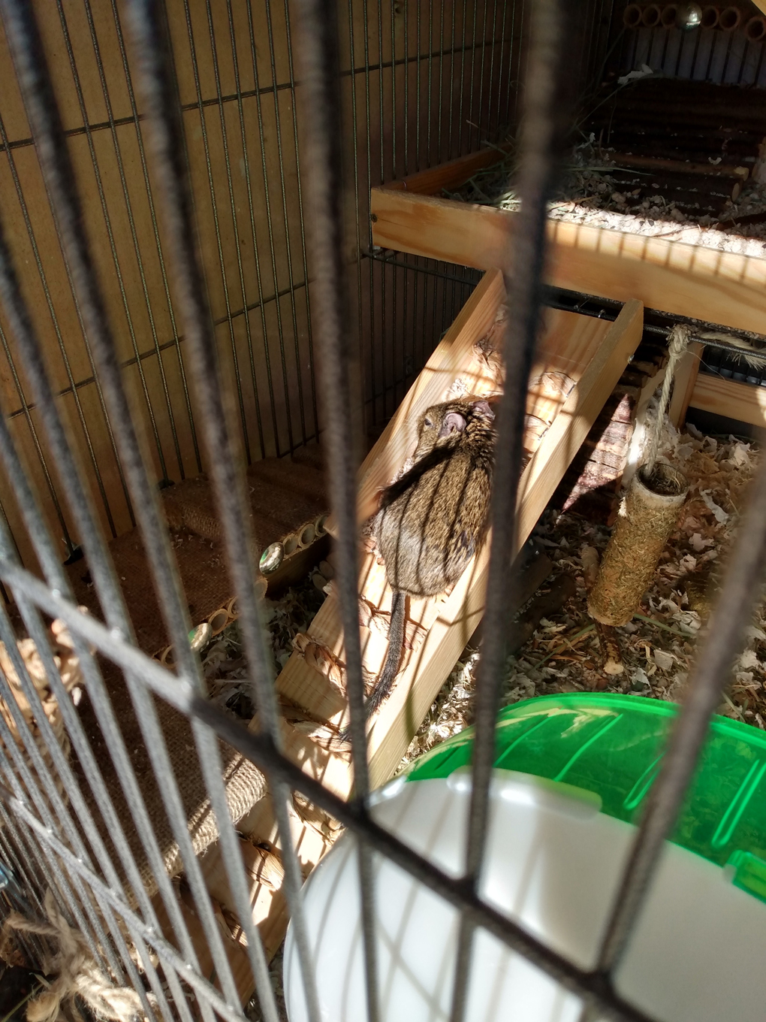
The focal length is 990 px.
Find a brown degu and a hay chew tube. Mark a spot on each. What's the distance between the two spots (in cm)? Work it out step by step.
Brown degu: at (433, 513), depth ≈ 60.5 cm
Hay chew tube: at (641, 520), depth ≈ 64.1 cm
Offset across the image ≈ 13.6 cm
Depth offset = 64.1 − 60.5 = 3.6 cm
Distance = √(offset across the image² + depth offset²) = √(13.6² + 3.6²) = 14.1 cm
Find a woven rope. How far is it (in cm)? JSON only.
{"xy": [674, 358], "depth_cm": 61.1}
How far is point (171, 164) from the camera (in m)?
0.238
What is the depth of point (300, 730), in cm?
59.6
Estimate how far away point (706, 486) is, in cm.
82.3
